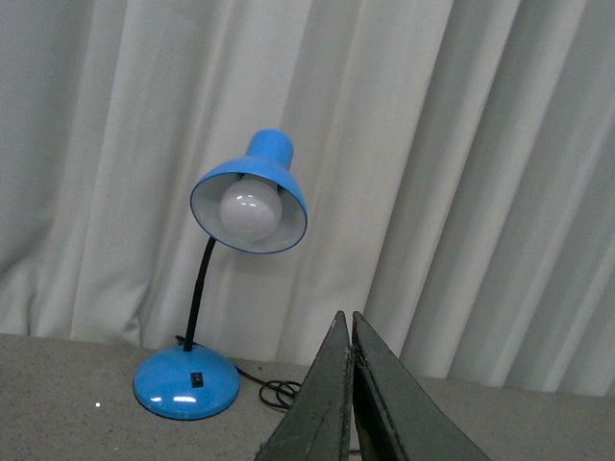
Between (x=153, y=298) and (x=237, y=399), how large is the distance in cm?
19.6

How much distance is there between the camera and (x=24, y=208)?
19.93 inches

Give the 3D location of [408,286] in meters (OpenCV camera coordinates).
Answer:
(0.168, 0.087, 0.639)

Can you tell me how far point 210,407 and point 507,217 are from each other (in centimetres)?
55.7

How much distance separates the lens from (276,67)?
0.498m

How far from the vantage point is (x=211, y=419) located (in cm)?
48.0

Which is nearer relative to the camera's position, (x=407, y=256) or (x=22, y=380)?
(x=22, y=380)

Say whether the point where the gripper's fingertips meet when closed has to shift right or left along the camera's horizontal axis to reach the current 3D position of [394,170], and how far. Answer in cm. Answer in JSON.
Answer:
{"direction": "right", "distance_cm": 11.9}

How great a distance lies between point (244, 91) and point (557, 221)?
0.547 m

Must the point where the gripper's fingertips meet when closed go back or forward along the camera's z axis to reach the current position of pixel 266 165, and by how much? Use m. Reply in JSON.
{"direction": "forward", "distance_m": 0.251}

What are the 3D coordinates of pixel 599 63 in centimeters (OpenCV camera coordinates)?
(44.9, -26.4, 58.5)

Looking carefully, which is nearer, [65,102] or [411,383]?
[411,383]

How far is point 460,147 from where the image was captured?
571 millimetres

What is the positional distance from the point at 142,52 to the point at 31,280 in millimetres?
364

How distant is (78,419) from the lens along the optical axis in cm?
42.8

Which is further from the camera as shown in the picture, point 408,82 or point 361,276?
point 361,276

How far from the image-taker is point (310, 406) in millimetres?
67

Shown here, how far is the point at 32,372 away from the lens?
47.9 centimetres

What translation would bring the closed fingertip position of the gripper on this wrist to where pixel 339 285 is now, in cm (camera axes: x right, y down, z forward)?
(4.3, 5.9, 51.6)

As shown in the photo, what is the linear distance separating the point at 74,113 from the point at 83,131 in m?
0.023

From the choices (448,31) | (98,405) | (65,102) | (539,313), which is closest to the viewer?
(98,405)

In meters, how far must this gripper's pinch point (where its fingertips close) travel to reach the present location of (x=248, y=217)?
0.265

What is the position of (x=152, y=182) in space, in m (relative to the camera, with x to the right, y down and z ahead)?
(-0.207, -0.069, 0.507)

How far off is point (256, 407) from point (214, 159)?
0.345m

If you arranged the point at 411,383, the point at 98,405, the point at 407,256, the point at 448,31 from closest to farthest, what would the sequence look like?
the point at 411,383, the point at 98,405, the point at 448,31, the point at 407,256

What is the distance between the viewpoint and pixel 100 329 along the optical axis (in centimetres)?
55.5

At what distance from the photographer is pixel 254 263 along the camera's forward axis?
0.579 m
